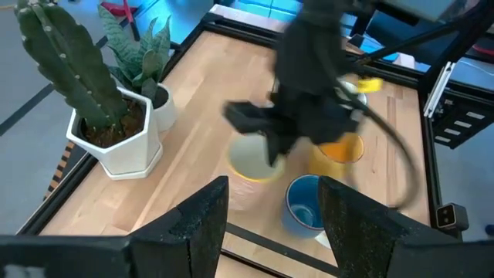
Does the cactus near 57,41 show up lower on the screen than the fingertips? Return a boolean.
false

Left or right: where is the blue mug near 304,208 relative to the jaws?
right

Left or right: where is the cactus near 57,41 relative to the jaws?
left

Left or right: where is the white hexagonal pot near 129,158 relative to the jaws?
left

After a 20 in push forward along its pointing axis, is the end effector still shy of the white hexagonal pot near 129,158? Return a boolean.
false

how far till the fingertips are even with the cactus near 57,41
18.8 cm

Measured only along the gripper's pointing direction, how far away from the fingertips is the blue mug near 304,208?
30.6 cm

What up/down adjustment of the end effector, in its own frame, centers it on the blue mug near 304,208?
22.4 cm down

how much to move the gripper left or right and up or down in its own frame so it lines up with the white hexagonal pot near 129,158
23.2 cm left and 13.0 cm down

